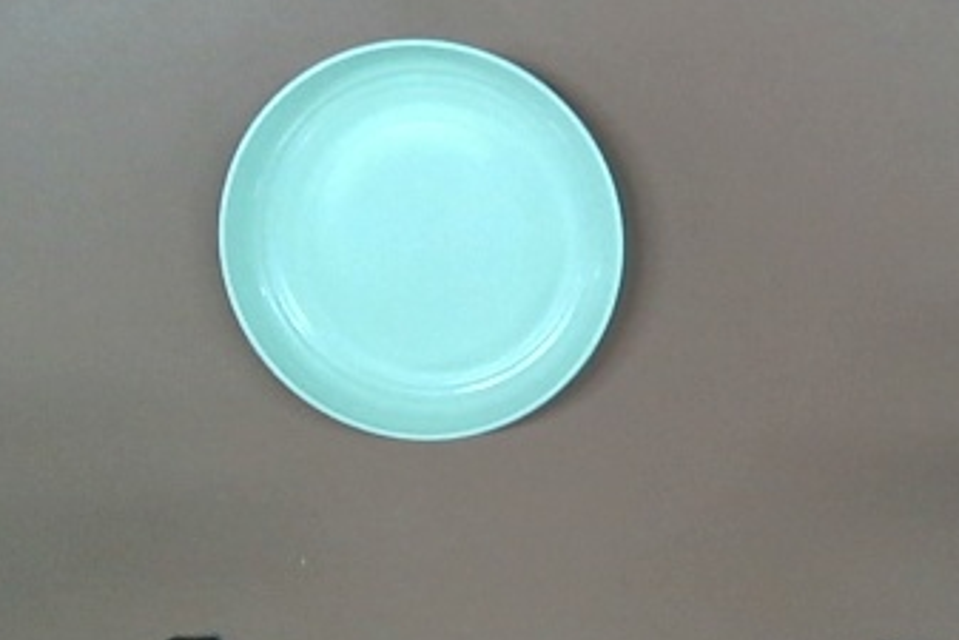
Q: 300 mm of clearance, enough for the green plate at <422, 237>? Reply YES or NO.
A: YES
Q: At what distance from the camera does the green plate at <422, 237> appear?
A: Approximately 560 mm
